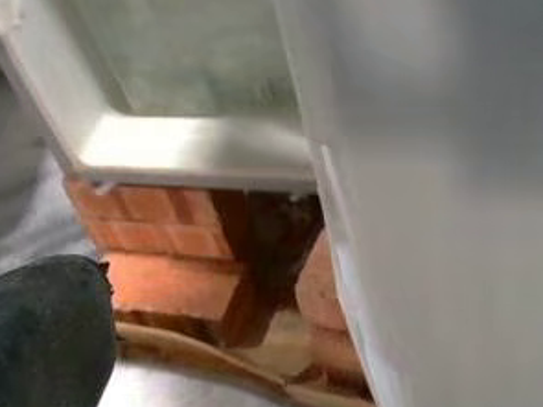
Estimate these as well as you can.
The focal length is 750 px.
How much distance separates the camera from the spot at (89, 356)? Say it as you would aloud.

four inches

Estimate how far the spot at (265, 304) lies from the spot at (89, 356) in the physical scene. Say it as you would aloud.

thirty-five inches

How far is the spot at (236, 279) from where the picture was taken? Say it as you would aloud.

thirty-seven inches

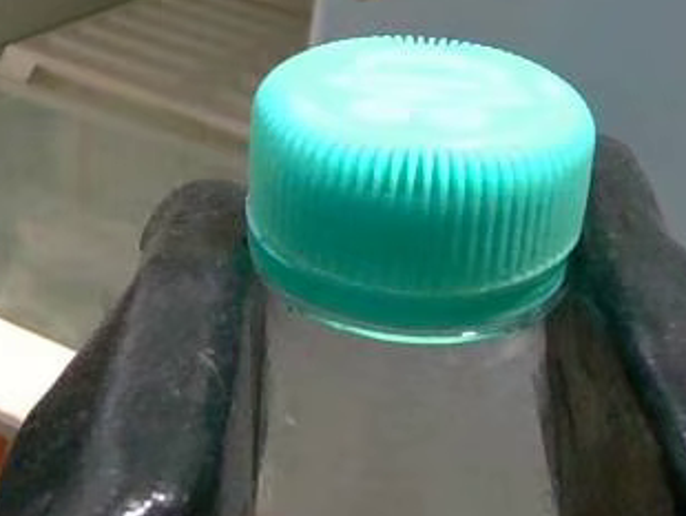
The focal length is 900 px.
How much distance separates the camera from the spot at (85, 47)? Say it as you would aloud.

twenty-six inches

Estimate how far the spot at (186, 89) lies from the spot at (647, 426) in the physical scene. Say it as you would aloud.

twenty-three inches

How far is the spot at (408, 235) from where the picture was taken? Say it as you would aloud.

three inches

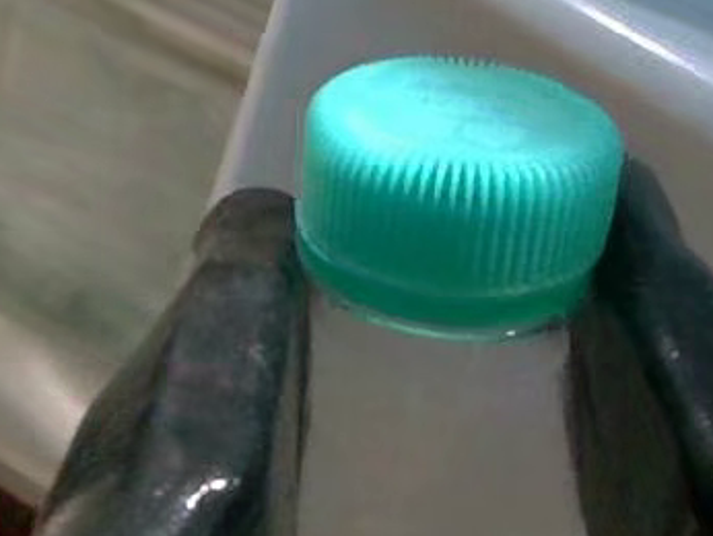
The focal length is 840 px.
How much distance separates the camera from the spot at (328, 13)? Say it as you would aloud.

six inches

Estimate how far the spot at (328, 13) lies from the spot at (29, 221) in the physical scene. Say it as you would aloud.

sixteen inches

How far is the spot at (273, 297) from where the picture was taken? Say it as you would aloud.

three inches

